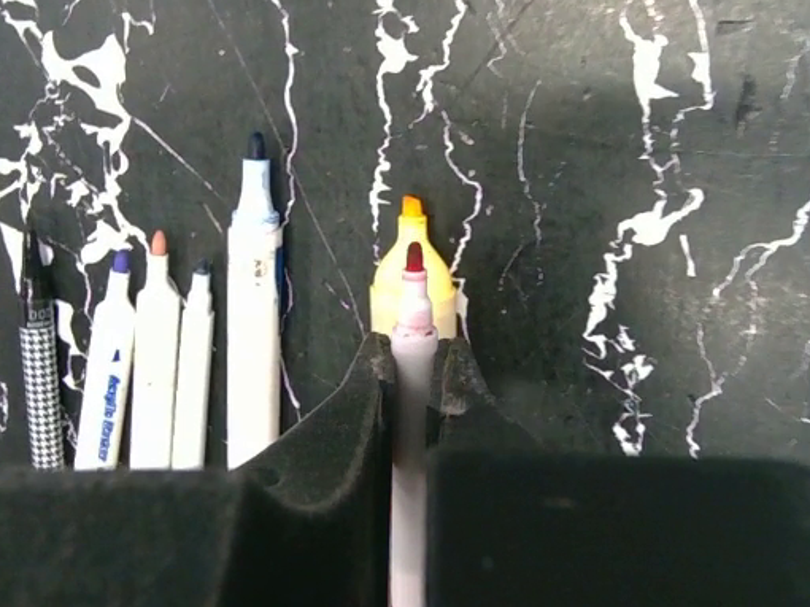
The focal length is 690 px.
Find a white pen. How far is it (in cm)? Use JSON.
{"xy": [251, 232], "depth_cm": 19.0}
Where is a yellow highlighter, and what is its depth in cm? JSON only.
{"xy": [412, 220], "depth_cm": 18.1}
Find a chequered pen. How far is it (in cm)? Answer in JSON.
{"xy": [37, 336], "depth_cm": 21.7}
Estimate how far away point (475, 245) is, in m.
0.19
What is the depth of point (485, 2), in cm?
17.4
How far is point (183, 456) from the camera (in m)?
0.22
